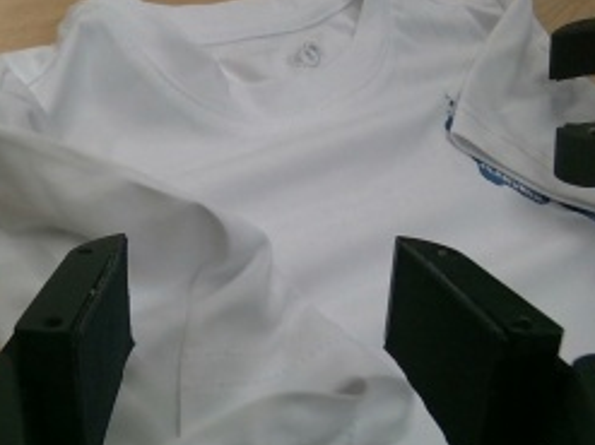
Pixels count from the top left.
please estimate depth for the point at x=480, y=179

214 millimeters, roughly.

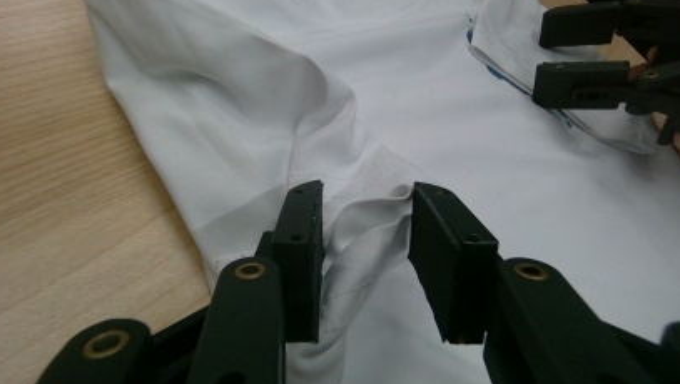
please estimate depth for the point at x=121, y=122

104 millimeters, roughly.

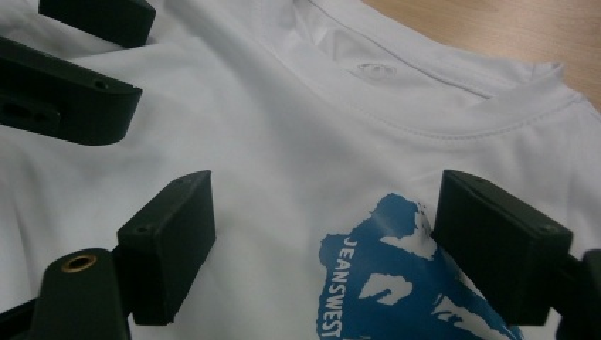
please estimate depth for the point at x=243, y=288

82 millimeters, roughly.

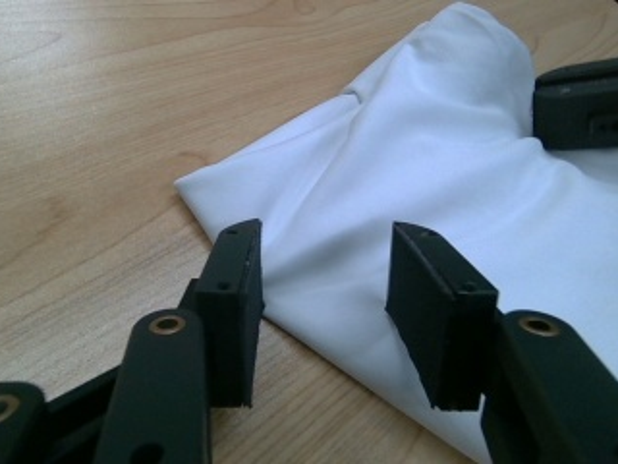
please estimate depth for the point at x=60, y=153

112 millimeters, roughly.

